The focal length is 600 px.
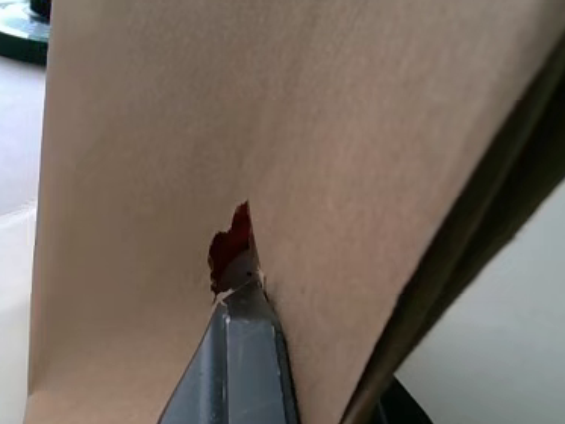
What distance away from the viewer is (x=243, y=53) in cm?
10.9

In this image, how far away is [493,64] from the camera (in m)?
0.066

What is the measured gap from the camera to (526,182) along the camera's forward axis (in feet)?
0.221

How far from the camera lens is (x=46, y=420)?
0.149m

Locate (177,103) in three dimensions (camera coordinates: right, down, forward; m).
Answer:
(-0.021, -0.021, 0.120)

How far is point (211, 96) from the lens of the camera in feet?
0.378

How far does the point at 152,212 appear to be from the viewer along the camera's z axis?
0.423 feet

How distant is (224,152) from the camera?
113 millimetres

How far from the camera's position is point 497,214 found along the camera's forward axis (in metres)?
0.070

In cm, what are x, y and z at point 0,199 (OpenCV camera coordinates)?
(-11.8, -0.6, 24.1)

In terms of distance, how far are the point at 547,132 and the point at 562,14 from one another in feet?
0.038

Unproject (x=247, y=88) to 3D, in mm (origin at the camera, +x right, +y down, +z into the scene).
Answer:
(-6, -22, 108)

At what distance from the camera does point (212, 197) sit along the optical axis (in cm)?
11.6
